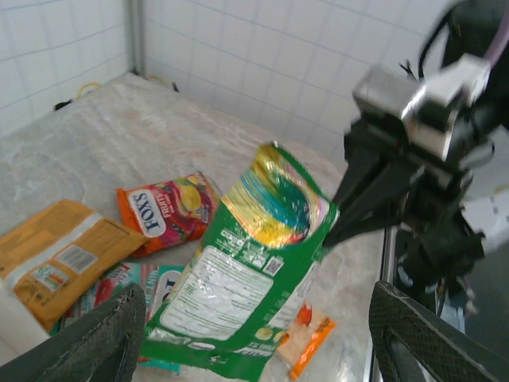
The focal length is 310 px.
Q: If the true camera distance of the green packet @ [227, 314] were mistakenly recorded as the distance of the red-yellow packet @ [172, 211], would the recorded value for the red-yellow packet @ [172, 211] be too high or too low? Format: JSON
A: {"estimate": "too low"}
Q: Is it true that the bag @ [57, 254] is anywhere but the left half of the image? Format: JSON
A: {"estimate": "no"}
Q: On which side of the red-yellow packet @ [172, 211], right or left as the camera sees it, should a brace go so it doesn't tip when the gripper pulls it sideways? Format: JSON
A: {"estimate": "right"}
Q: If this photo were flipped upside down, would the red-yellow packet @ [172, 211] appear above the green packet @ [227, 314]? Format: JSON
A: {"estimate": "no"}
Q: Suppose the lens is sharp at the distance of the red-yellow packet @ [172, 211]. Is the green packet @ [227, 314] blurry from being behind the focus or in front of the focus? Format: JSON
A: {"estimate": "in front of the focus"}
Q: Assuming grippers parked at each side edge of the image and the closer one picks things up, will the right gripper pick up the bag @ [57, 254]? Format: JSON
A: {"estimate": "no"}
